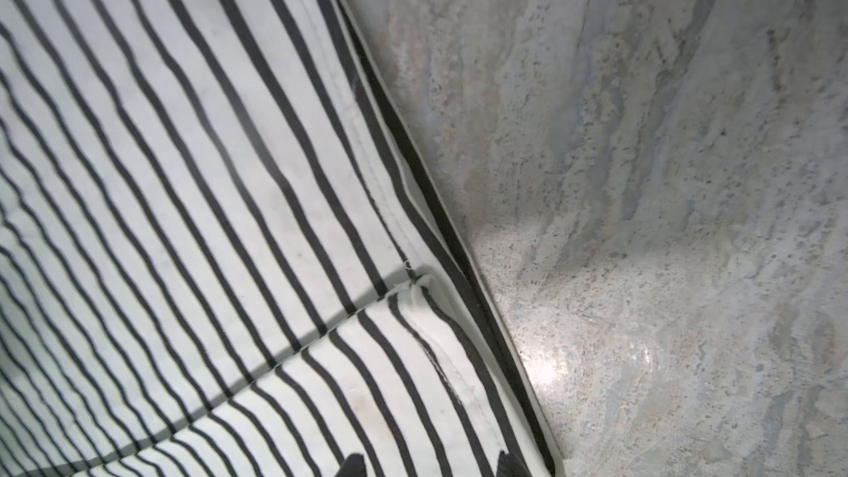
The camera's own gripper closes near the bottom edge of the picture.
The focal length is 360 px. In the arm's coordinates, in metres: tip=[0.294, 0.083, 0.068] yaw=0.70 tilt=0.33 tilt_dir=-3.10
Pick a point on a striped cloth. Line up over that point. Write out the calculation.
Striped cloth: pixel (199, 309)
Spot straight below the gripper: (460, 361)
Error right in the picture ≈ -0.134 m
Error up in the picture ≈ 0.008 m
Picture right, in the arm's axes = (cos(yaw), sin(yaw)) = (cos(0.70), sin(0.70)) = (0.765, 0.644)
Picture up, in the arm's axes = (-sin(yaw), cos(yaw)) = (-0.644, 0.765)
Move = error right × picture right + error up × picture up = -0.134 × (0.765, 0.644) + 0.008 × (-0.644, 0.765) = (-0.108, -0.080) m
New position = tip + move = (0.294, 0.083) + (-0.108, -0.080) = (0.186, 0.003) m
Distance to move = √((-0.108)² + (-0.080)²) = 0.134 m
Lined up to begin with (within 0.02 m)? 0.134 ≥ 0.02, so no
